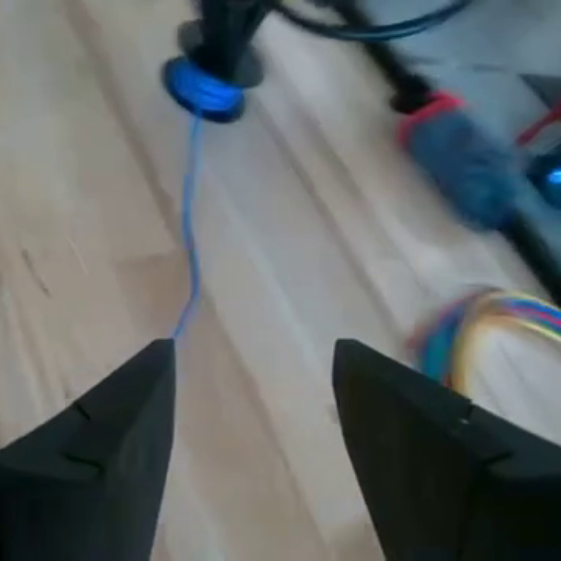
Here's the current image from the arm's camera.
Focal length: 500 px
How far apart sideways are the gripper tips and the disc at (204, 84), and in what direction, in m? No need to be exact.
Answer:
left: 0.02 metres
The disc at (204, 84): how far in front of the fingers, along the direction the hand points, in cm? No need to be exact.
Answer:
27 centimetres
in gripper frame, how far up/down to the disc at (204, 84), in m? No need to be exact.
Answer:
up: 0.06 metres
